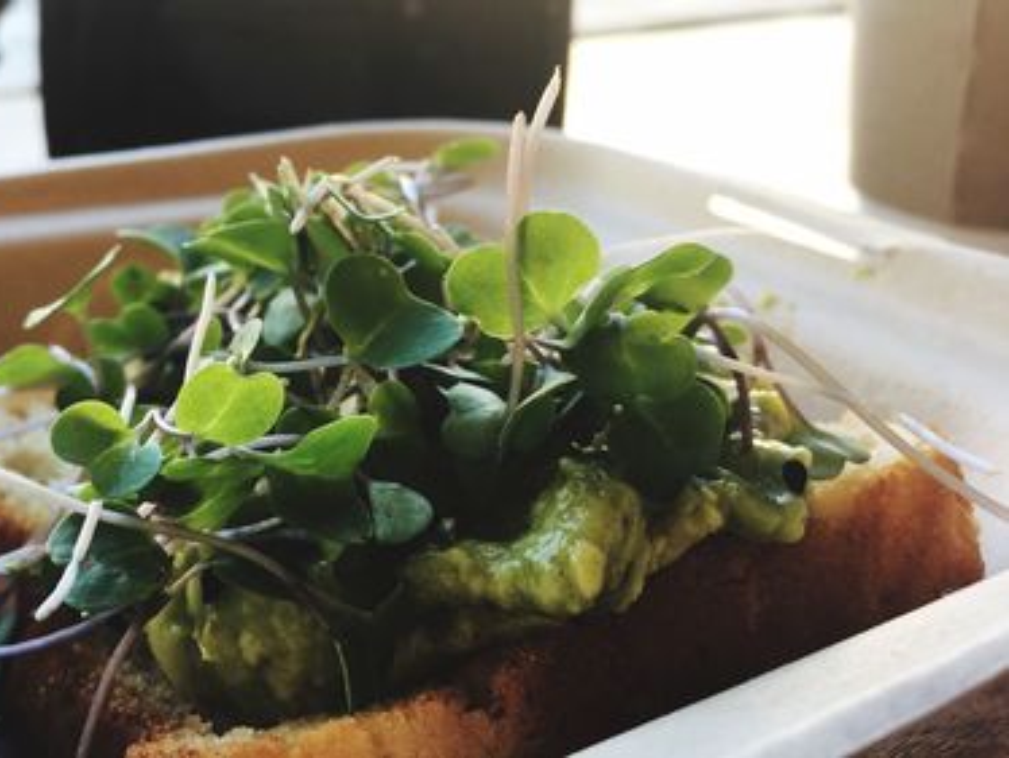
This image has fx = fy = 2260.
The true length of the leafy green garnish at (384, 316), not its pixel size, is 15 millimetres.
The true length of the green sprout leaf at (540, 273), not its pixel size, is 16 millimetres.
